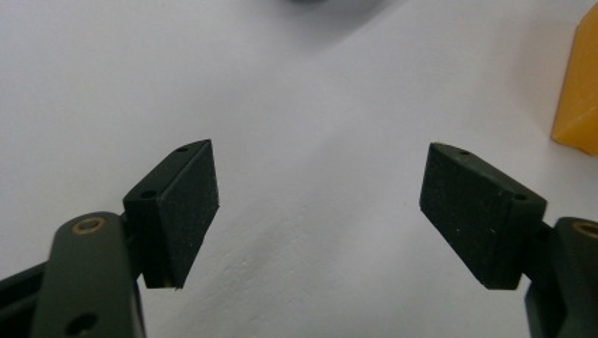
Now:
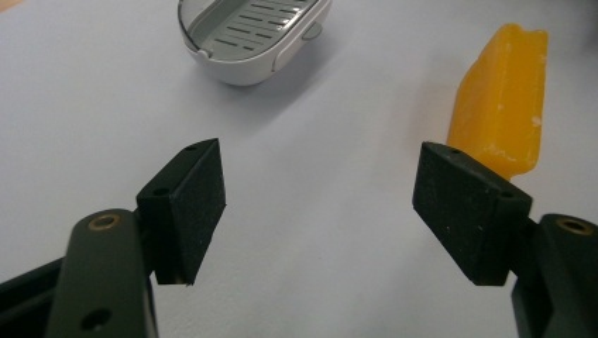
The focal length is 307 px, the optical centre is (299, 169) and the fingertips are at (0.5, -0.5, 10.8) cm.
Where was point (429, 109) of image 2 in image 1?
[539, 47]
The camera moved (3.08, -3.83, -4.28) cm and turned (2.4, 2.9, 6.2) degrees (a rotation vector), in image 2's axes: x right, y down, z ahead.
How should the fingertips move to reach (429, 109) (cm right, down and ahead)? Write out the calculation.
Match in image 1: (539, 47)
Lens distortion: small
With the camera's turn undone = (539, 47) rotated by (-2.4, -2.9, -6.2) degrees = (498, 43)
Parallax in x = 498 - 429 = 69 px
Pixels from centre = 498 - 299 = 199 px
Depth = (focal length × move right - pixels from centre × move ahead) / parallax = (307 × 3.08 - 199 × (-4.28)) / 69 = (945.56 - (-851.72)) / 69 = 1797.28 / 69 = 26.0 cm
Right of the camera = (x - centre x) × depth / focal length = (429 - 299) × 26.0 / 307 = 11.0 cm
Down from the camera = (y - centre y) × depth / focal length = (109 - 169) × 26.0 / 307 = -5.1 cm
Offset = (right, down, depth) - fingertips = (11.0, -5.1, 26.0) - (0.5, -0.5, 10.8) = (10.5, -4.6, 15.2) cm
Would the fingertips close on that exact spot? no
